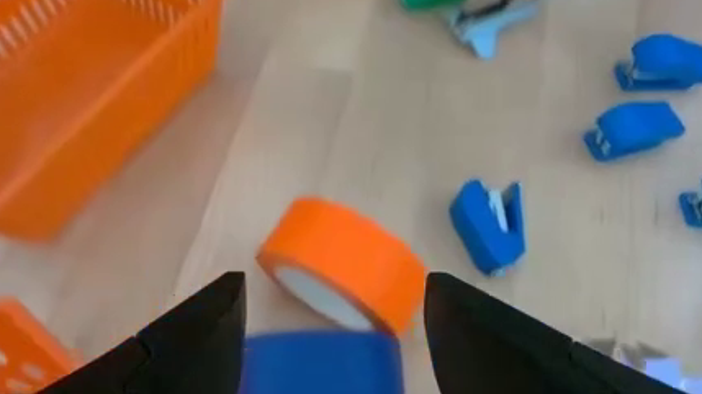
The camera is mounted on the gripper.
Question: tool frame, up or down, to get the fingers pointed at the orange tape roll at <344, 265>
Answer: down

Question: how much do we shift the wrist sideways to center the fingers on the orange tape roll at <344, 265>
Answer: 1 cm to the right

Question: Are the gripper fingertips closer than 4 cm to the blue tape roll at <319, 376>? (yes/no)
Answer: no

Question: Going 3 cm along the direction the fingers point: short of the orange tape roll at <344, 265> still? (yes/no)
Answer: yes

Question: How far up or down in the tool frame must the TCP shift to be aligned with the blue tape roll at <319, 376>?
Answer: 5 cm down

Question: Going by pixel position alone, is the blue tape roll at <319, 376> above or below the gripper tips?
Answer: below

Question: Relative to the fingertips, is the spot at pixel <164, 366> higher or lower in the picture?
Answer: lower

